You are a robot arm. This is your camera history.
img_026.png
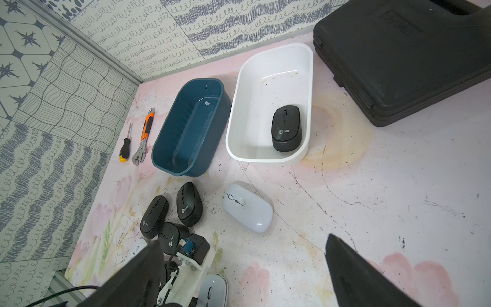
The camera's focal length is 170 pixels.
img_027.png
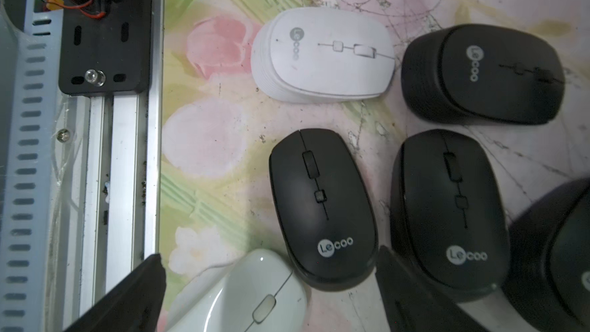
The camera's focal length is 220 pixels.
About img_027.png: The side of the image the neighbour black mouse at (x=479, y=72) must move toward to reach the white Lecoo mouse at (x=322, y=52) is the left.
